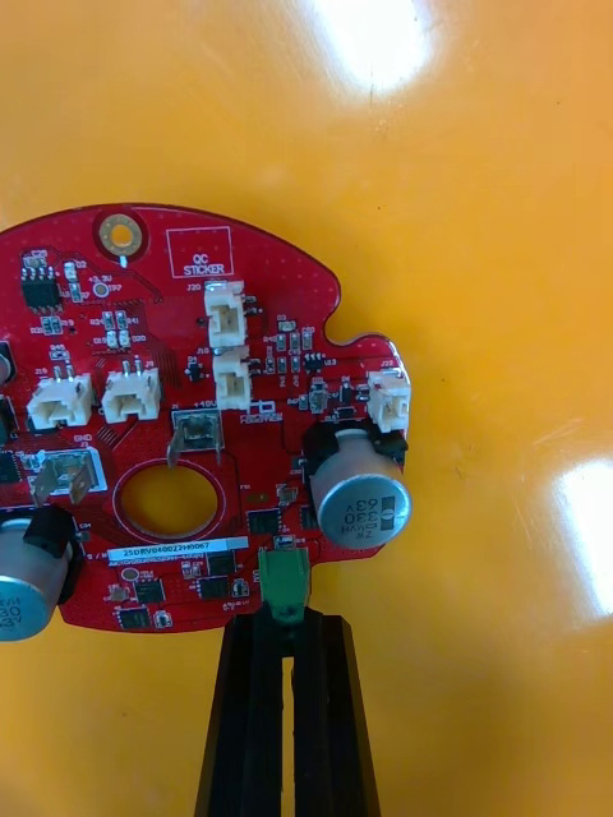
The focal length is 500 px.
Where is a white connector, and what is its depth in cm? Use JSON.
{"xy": [70, 401], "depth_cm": 8.0}
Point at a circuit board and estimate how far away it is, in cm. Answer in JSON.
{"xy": [229, 352], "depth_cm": 8.0}
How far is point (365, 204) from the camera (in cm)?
8.5
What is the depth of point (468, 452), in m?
0.100
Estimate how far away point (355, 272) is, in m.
0.089
